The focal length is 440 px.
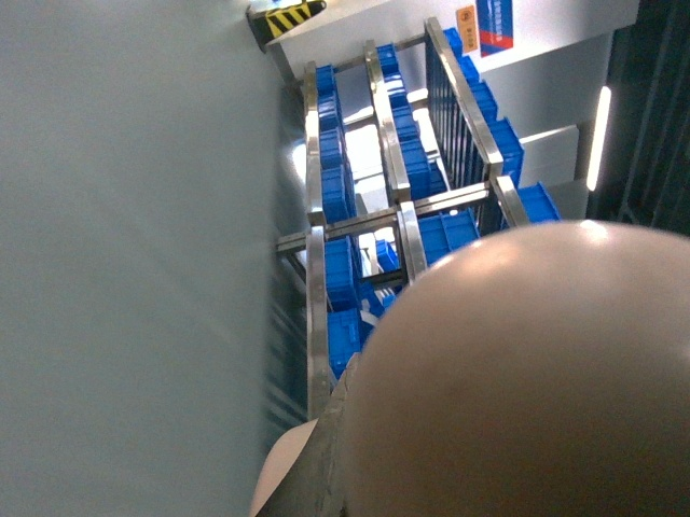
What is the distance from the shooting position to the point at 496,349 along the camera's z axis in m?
0.063

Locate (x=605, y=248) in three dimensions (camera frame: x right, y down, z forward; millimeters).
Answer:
(40, -3, 68)

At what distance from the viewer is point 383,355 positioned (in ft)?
0.242

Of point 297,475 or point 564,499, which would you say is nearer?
point 564,499

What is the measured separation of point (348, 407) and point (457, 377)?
0.078 feet

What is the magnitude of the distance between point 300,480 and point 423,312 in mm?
38

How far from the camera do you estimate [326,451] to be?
81 mm

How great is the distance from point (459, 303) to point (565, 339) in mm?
16

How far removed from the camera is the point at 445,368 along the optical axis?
0.064 metres

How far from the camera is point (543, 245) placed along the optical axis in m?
0.072

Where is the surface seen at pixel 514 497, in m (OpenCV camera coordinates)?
(0.021, 0.030, 0.055)

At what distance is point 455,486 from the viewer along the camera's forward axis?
2.29 inches

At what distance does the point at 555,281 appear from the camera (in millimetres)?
66

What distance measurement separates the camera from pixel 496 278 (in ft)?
0.230

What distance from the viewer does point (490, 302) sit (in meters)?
0.067

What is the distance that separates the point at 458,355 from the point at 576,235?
2.9cm

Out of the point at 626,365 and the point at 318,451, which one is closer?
the point at 626,365

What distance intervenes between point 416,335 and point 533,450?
0.077 ft

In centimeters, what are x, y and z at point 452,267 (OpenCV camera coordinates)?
(1.7, 0.0, 7.8)
